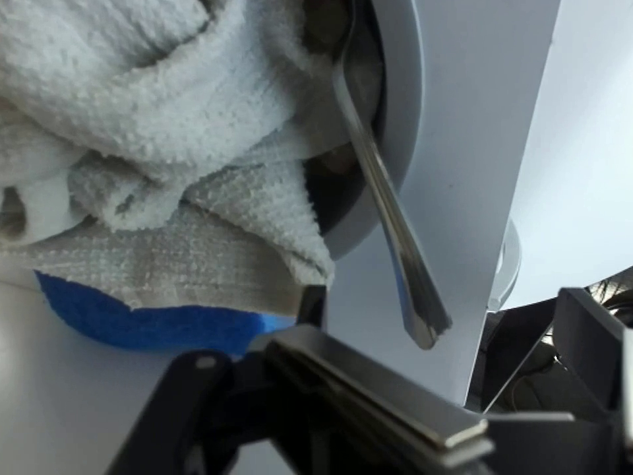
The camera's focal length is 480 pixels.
[request] Is the distance from the camera to the spot at x=197, y=433 greater than the distance to the spot at x=347, y=205?
[reply] No
[request] How far does the camera sit from the spot at x=36, y=220 in inches? No need to be exact.
[reply] 6
[request] Say how much deeper the spot at x=533, y=212 sits than the spot at x=264, y=53. Give it in inches. No need to be exact.
[reply] 17
[request] Find the distance between the spot at x=167, y=400 and the camera. Give it in inches. No need to be exact.
[reply] 4
[request] Determine the distance from the spot at x=264, y=53 to the spot at x=36, y=220. Give it in inches. No need to be exact.
[reply] 4
